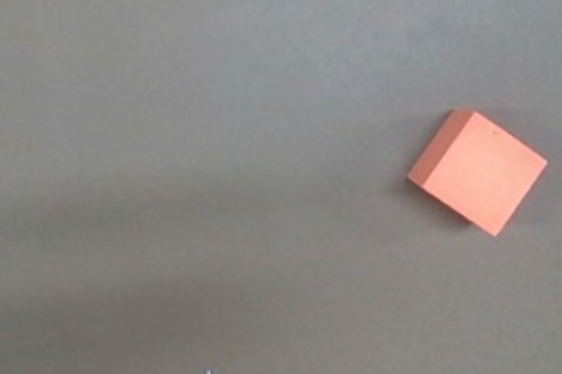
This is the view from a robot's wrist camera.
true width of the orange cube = 2.7in
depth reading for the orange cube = 21.1in
